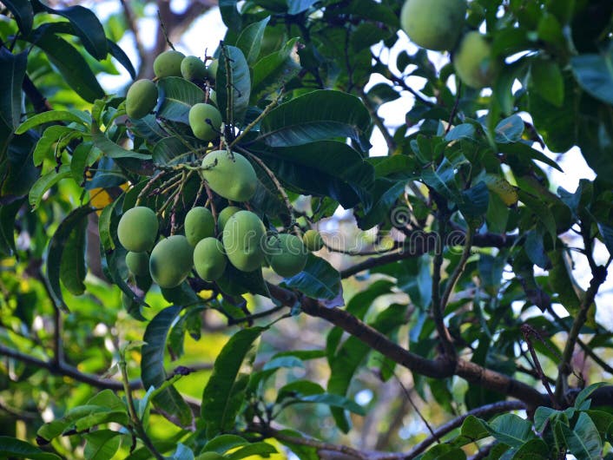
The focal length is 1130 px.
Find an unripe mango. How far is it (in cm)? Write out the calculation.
Position in the image: (244, 240)
Edges: (242, 211), (246, 271)
Apparent span = √((246 − 242)² + (271 − 211)²) = 60 px
Actual span ≈ 7.2 cm
Distance = focal length × actual span / apparent span = 1130 × 7.2 / 60 = 135.6 cm
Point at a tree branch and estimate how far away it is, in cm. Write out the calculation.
Position in the image: (409, 357)
Edges: (268, 286), (544, 404)
Apparent span = √((544 − 268)² + (404 − 286)²) = 300 px
Actual span ≈ 48.5 cm
Distance = focal length × actual span / apparent span = 1130 × 48.5 / 300 = 182.7 cm
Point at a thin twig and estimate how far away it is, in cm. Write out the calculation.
Position in the image: (458, 269)
Edges: (442, 310), (473, 232)
Apparent span = √((473 − 442)² + (310 − 232)²) = 84 px
Actual span ≈ 12.9 cm
Distance = focal length × actual span / apparent span = 1130 × 12.9 / 84 = 173.5 cm
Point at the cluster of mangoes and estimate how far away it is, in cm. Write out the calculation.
Position in the image: (201, 220)
Edges: (157, 57), (225, 271)
Apparent span = √((225 − 157)² + (271 − 57)²) = 225 px
Actual span ≈ 27.9 cm
Distance = focal length × actual span / apparent span = 1130 × 27.9 / 225 = 140.1 cm
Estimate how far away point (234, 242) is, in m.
1.36
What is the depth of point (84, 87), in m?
1.86
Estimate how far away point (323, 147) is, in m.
1.52
